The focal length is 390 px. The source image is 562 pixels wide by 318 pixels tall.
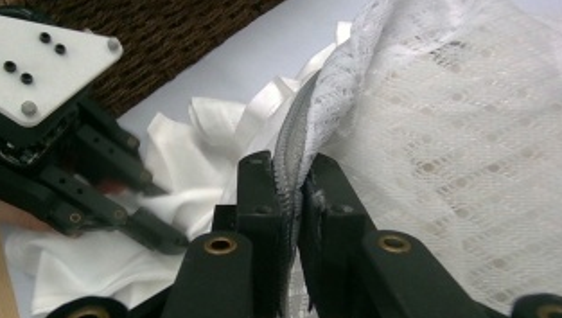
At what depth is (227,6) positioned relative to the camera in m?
0.337

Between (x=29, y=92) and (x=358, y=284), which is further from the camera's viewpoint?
(x=29, y=92)

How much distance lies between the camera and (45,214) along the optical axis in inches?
7.52

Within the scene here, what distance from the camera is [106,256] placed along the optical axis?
0.255 metres

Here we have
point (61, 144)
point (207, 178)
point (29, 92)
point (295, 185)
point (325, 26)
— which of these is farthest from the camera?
point (325, 26)

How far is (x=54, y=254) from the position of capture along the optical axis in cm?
26.6

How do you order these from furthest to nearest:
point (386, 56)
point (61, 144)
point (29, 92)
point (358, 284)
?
1. point (61, 144)
2. point (386, 56)
3. point (29, 92)
4. point (358, 284)

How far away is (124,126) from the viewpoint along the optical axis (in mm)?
324

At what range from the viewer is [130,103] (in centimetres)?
33.1

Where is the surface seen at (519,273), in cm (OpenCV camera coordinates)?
(9.9, 4.8, 16.4)

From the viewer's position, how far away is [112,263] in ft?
0.822

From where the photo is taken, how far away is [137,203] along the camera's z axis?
0.810 feet

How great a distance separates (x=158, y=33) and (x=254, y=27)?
0.289ft

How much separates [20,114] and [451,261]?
178 millimetres

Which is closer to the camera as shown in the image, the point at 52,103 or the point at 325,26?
the point at 52,103

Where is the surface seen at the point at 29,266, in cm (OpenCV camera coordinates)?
(-18.0, 7.7, 26.7)

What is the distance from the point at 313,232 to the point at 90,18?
0.873 ft

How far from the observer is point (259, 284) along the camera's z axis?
0.251 feet

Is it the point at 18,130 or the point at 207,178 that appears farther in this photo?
the point at 207,178

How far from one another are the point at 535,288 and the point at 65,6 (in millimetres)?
309

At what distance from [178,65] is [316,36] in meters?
0.121

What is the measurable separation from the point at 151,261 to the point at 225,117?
0.104 m

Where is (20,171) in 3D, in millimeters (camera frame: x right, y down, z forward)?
(-128, 6, 185)
